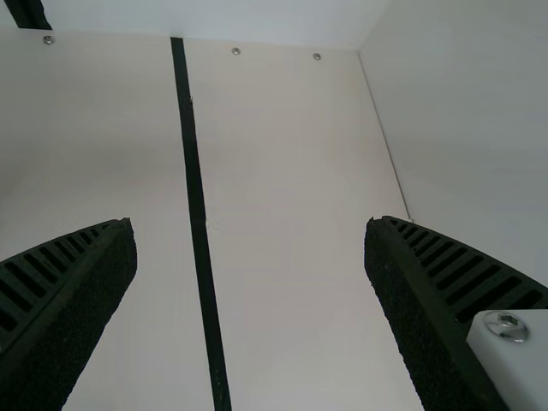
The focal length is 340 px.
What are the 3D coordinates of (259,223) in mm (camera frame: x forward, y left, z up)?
(441, 19, -25)

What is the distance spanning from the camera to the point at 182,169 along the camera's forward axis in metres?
0.44

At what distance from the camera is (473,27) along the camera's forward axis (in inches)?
15.34

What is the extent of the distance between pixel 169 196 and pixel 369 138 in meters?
0.32

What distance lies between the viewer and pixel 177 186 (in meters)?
0.43

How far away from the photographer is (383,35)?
0.54 meters

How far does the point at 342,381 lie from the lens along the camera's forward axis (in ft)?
1.31

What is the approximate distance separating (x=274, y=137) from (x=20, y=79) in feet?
1.10

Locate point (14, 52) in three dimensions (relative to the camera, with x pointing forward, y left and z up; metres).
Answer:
(0.431, 0.337, 0.197)

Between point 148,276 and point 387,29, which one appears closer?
point 148,276

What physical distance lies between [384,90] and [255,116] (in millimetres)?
221

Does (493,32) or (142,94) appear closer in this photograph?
(493,32)

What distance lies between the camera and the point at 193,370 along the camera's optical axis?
360mm

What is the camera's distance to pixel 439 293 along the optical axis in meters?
0.08

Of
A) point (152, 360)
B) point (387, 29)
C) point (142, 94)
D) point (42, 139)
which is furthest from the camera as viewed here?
point (387, 29)

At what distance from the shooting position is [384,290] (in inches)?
3.85

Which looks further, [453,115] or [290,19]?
[290,19]

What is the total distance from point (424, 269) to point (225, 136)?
1.369ft

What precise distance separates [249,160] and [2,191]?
29.0 centimetres

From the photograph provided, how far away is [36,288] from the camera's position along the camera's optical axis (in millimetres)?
78

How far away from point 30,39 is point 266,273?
0.44 meters

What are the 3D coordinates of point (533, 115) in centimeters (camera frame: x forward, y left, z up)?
(33.5, -26.1, 9.0)

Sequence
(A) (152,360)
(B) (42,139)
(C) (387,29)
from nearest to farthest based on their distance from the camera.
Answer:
1. (A) (152,360)
2. (B) (42,139)
3. (C) (387,29)
